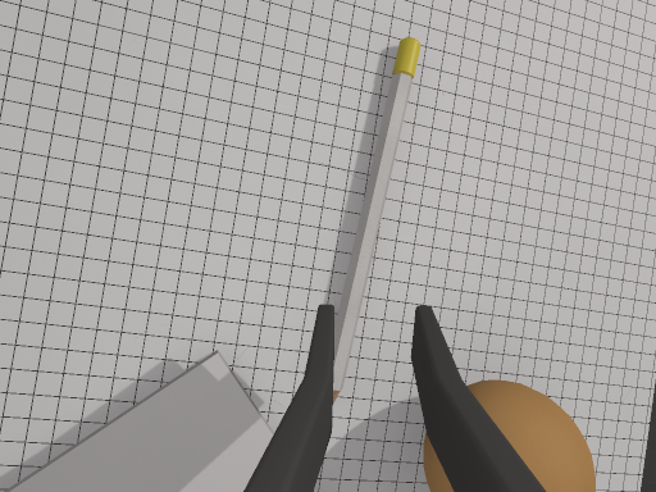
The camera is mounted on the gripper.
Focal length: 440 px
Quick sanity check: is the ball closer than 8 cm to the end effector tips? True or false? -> true
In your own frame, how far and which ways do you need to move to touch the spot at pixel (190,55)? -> 6.6 cm to the left, then 7.3 cm up, then 6.4 cm forward
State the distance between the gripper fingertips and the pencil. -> 5.4 cm
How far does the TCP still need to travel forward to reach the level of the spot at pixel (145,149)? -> 4.6 cm
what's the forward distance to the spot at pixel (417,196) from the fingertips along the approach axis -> 6.4 cm
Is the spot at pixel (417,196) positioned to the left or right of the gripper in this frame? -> right
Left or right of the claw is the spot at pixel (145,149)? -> left
